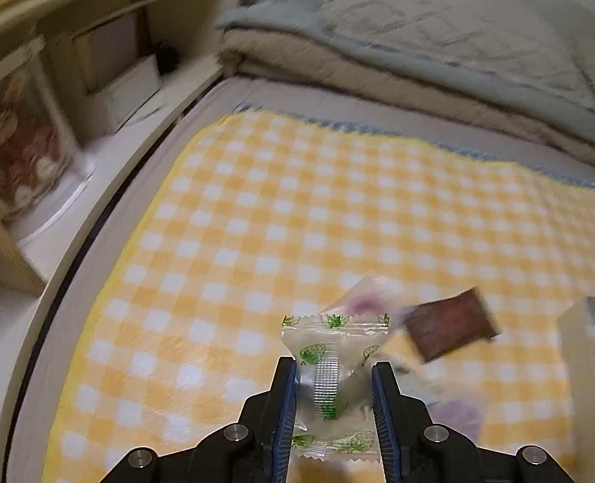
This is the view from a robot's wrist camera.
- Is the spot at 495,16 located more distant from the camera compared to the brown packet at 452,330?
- yep
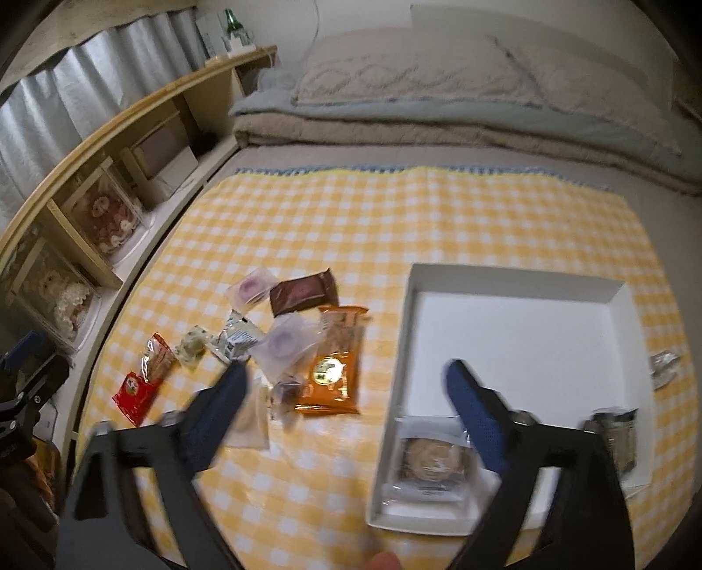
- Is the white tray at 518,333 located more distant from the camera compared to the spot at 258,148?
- nope
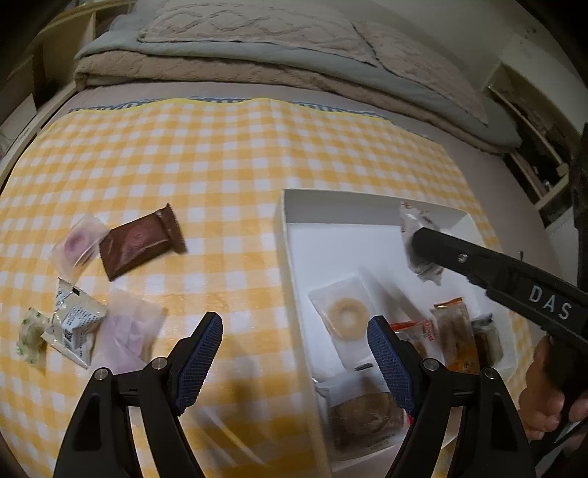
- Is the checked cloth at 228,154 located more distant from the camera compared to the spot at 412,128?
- nope
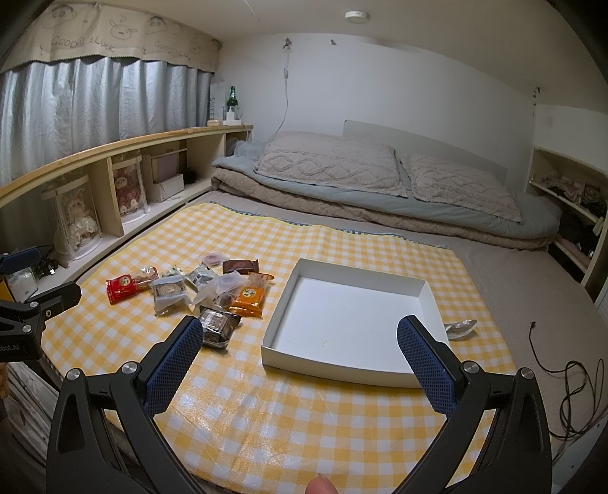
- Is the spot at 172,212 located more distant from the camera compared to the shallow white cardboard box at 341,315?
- yep
